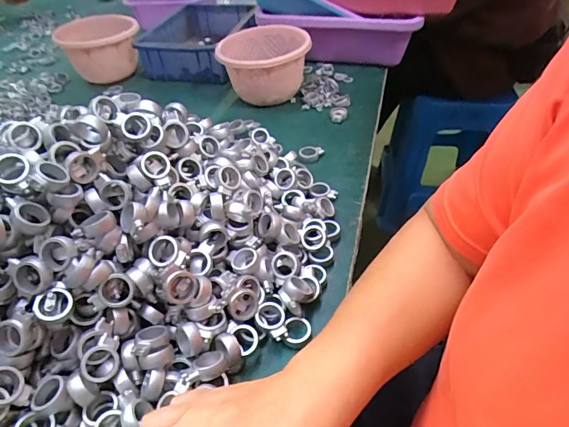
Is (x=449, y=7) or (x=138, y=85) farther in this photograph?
(x=138, y=85)

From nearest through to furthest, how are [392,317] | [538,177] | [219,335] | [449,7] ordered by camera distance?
[538,177] → [392,317] → [219,335] → [449,7]

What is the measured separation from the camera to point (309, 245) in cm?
40.9

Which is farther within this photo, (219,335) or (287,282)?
(287,282)

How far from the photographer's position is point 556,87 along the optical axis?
0.21m

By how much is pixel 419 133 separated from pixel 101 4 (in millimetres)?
979

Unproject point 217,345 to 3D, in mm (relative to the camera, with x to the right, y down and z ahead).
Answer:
(-54, 106, 325)

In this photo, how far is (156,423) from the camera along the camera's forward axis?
24.3cm

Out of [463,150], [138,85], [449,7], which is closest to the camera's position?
[449,7]

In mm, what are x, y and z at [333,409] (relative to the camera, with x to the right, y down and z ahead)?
(29, 117, 242)

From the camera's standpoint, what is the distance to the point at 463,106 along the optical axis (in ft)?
3.52

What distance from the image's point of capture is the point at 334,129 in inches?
22.56

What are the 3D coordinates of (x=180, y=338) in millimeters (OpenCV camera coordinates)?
(-83, 99, 322)

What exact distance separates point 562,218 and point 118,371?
303mm

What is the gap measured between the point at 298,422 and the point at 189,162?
0.872 feet

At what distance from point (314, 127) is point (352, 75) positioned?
5.85 inches

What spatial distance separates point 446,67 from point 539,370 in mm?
896

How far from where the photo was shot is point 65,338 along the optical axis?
0.32 meters

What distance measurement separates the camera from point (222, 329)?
1.078 feet

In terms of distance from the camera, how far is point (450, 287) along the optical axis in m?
0.30

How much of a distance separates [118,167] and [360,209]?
0.26 meters

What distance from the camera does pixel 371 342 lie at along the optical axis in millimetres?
269
